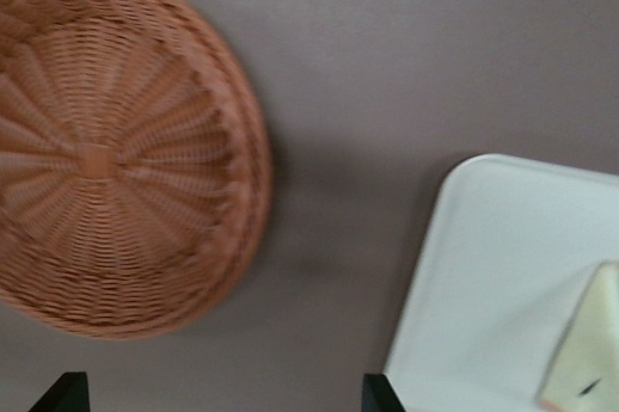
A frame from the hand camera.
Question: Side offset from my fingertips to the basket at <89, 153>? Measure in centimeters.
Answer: left 13.3

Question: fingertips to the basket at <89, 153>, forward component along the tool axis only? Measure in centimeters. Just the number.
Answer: 24.1

